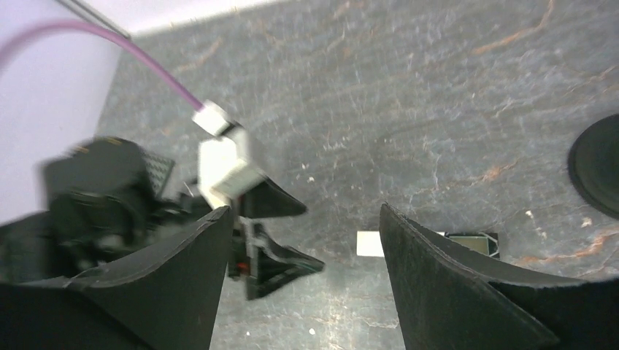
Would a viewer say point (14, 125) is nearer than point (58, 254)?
No

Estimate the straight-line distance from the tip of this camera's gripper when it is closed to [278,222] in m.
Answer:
0.33

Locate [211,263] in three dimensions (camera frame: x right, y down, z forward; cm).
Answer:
(-3.6, 3.3, 11.7)

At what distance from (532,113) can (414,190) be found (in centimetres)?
16.0

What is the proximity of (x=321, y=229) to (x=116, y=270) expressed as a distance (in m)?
0.37

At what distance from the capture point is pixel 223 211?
0.14 m

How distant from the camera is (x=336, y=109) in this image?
48.0cm

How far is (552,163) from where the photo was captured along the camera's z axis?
1.123 feet

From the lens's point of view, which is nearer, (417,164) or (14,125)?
(417,164)

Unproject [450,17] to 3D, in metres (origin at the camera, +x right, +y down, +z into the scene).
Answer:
(0.201, -0.223, 0.443)

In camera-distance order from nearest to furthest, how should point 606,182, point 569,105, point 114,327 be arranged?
1. point 114,327
2. point 606,182
3. point 569,105

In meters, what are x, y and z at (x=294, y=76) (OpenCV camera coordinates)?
(-0.023, -0.168, 0.535)

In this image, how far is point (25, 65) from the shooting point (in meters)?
0.68

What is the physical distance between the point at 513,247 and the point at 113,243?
387mm

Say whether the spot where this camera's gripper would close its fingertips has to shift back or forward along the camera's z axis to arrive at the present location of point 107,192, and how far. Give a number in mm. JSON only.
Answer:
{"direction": "forward", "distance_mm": 60}

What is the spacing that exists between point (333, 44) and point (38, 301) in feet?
1.75

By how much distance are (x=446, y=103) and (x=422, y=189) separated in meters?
0.12

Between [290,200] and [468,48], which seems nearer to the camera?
[290,200]

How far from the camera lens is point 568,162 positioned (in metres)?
0.33

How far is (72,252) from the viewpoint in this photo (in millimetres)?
239

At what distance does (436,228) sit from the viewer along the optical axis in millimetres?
374

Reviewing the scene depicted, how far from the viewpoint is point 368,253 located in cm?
37.6

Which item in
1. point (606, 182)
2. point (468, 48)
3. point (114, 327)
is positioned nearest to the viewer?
point (114, 327)

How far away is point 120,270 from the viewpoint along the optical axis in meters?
0.07

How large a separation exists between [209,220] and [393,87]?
39.3 centimetres

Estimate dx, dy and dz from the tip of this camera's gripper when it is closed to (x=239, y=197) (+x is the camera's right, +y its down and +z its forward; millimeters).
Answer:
(-57, 1, 119)

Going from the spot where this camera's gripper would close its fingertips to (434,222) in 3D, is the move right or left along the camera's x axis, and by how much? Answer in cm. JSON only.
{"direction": "right", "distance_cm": 15.3}
